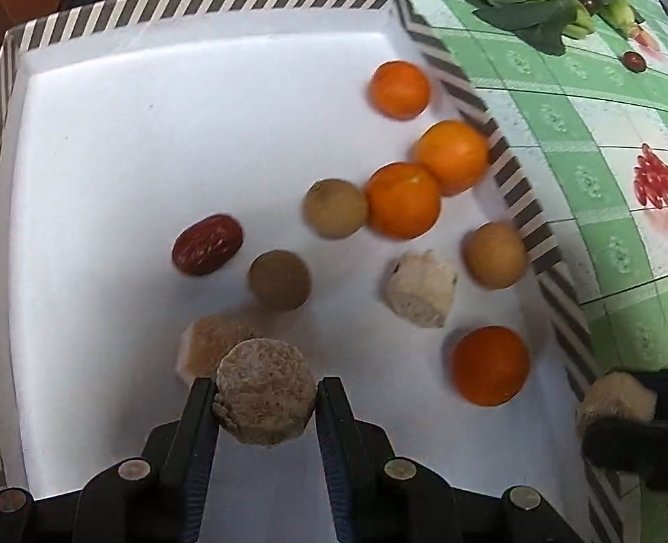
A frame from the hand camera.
The camera is separated from the rough brown fruit at [264, 402] by 106 mm.
From the viewpoint of this photo, the red date at [208, 245] is 145 mm away.
Looking at the point at [176, 107] and the pale rough fruit at [419, 288], the one further back is the point at [176, 107].
